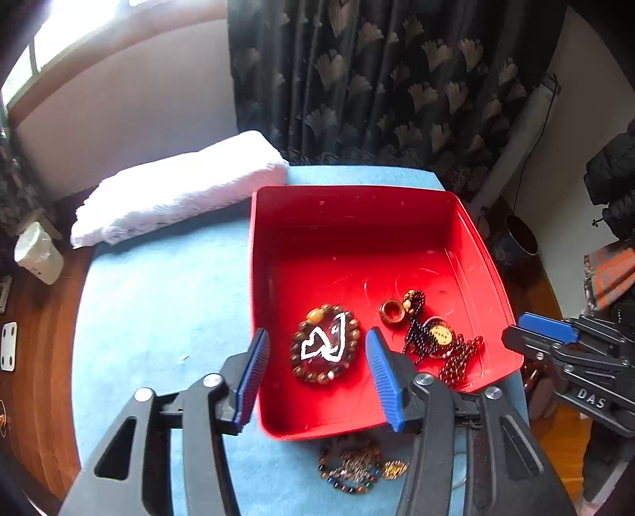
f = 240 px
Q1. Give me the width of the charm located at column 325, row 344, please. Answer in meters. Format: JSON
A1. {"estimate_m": 0.058}

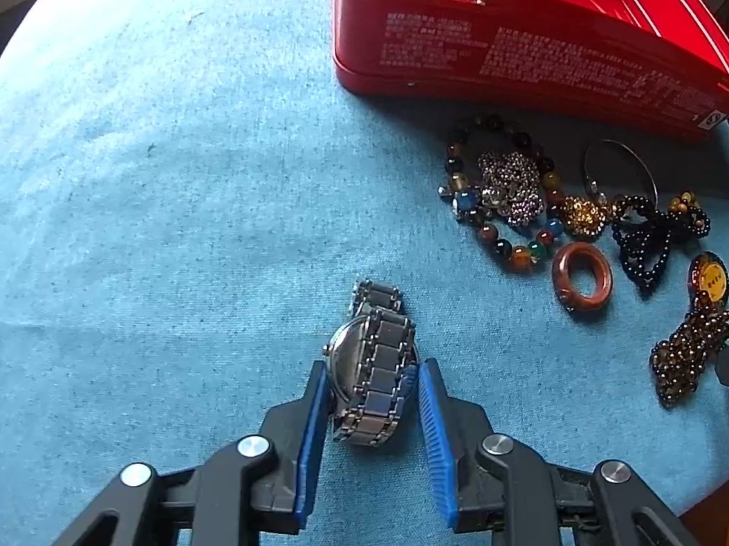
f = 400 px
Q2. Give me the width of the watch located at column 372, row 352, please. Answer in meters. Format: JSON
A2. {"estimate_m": 0.028}

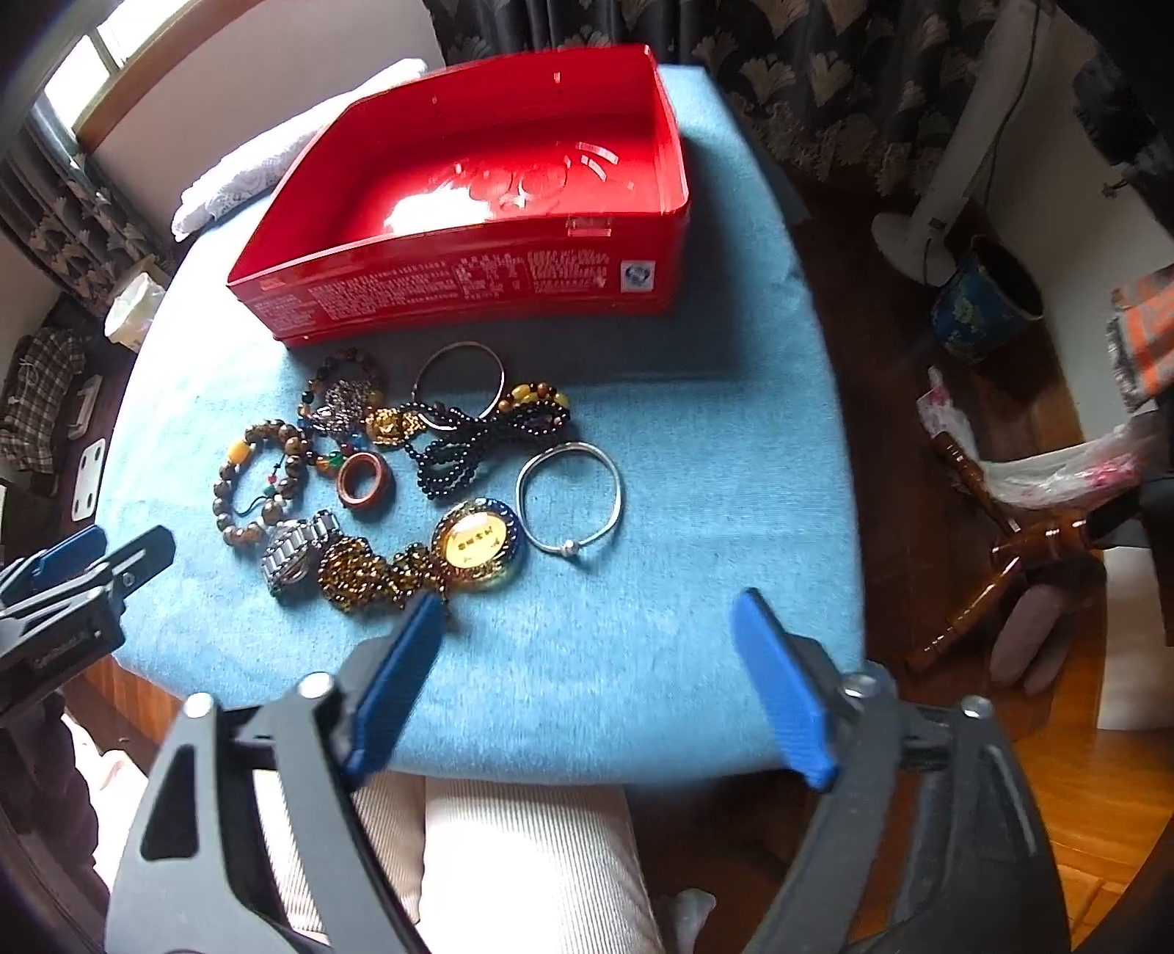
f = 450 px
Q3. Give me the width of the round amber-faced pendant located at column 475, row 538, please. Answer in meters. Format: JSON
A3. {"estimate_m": 0.036}

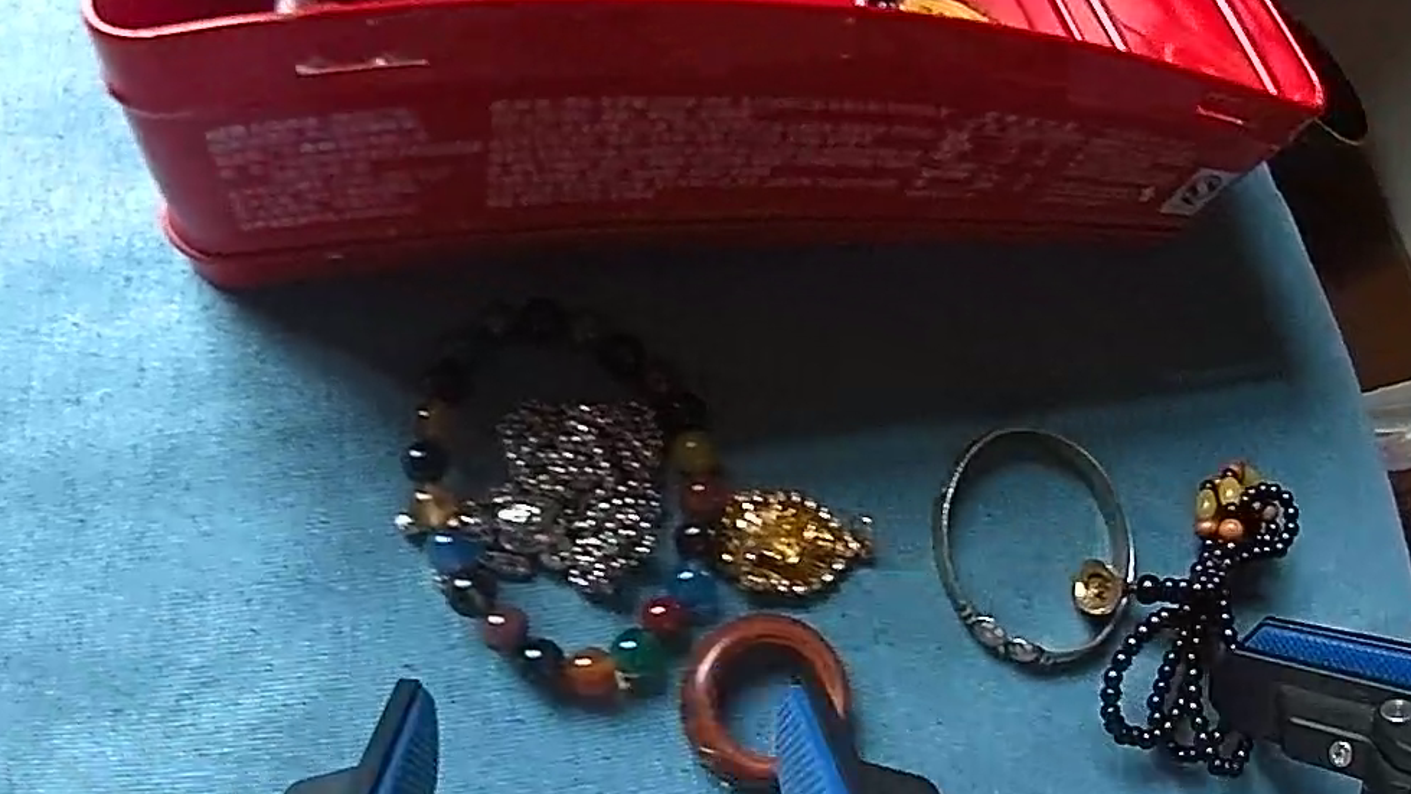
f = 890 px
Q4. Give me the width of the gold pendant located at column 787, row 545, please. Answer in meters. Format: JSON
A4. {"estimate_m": 0.019}

